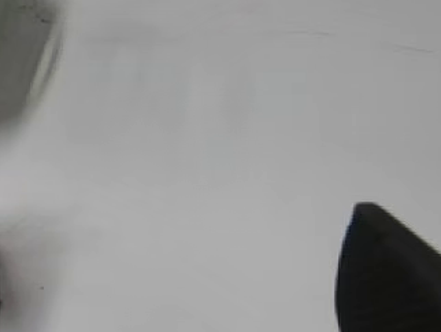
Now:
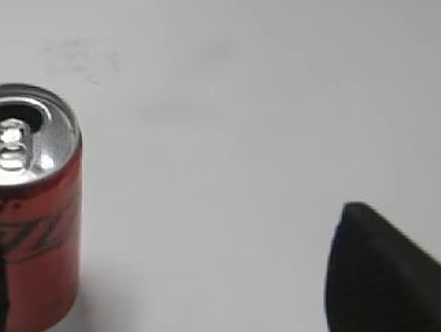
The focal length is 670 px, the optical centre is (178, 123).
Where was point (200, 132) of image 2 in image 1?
[162, 56]
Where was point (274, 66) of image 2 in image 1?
out of view
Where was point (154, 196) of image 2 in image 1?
[123, 125]
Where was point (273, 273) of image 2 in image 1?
[254, 183]
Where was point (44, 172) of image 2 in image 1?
moved
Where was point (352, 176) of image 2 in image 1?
[321, 80]
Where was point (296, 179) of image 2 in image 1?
[265, 90]
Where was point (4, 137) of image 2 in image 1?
moved
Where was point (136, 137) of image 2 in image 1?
[97, 70]
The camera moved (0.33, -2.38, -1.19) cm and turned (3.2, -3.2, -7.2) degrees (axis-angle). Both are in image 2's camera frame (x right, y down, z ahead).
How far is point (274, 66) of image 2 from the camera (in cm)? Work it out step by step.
In image 1: out of view, so can't triangulate
Depth by eye ≈ 49.5 cm
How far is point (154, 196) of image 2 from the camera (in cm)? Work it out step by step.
In image 1: (123, 125)
Lens distortion: small
With the camera's turn undone = (123, 125) rotated by (-3.2, 3.2, 7.2) degrees = (158, 158)
Shift in y = 158 - 196 = -38 px
Pixels from centre = 158 - 123 = 35 px
Depth = (focal length × move down - pixels from centre × move ahead) / shift = (670 × (-2.38) - 35 × (-1.19)) / (-38) = (-1594.6 - (-41.65)) / (-38) = -1552.95 / (-38) = 40.9 cm
